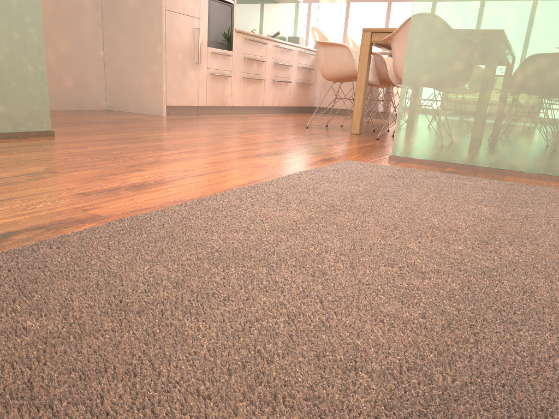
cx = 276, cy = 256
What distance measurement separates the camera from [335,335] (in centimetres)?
62

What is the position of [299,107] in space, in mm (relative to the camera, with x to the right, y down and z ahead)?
(343, -2163, 7014)

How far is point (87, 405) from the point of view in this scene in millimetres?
457

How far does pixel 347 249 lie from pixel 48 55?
4.14 meters

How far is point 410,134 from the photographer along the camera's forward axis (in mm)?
2445

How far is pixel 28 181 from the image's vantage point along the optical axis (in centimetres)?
145

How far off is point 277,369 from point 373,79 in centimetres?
428

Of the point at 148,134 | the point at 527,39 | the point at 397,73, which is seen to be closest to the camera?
the point at 527,39

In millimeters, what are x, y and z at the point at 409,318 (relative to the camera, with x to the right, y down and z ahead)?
(186, 88, 673)

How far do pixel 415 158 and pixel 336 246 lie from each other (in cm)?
167

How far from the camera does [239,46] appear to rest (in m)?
5.33

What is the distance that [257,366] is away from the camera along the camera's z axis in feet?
1.76

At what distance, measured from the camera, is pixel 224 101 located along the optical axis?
5.30 metres

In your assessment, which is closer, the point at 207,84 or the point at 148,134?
the point at 148,134

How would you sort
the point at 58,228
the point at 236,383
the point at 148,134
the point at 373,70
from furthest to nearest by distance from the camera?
the point at 373,70
the point at 148,134
the point at 58,228
the point at 236,383

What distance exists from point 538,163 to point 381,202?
1.24 metres

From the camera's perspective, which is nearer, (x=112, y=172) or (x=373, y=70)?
(x=112, y=172)

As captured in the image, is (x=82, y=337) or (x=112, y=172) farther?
(x=112, y=172)

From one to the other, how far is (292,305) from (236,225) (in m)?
0.43

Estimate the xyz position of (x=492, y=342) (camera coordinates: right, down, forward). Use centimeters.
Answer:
(28, 11, 62)

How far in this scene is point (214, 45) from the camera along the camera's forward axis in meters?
4.95

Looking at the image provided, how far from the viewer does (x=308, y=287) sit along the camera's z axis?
2.54 ft

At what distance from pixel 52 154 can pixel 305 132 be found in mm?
2257
